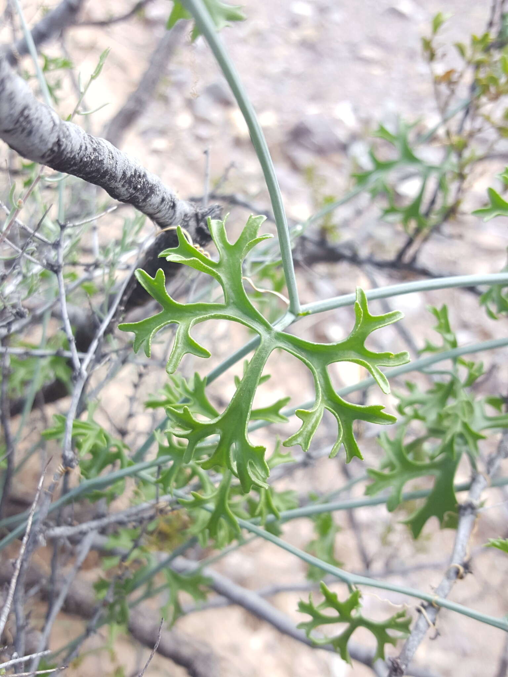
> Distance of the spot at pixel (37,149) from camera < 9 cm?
nope
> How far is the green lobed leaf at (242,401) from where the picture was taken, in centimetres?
17.8 cm
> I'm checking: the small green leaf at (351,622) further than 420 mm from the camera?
nope
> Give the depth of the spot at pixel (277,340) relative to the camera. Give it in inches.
7.1 in
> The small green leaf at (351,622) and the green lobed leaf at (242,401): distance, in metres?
0.088 m
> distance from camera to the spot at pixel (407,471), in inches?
9.4 in
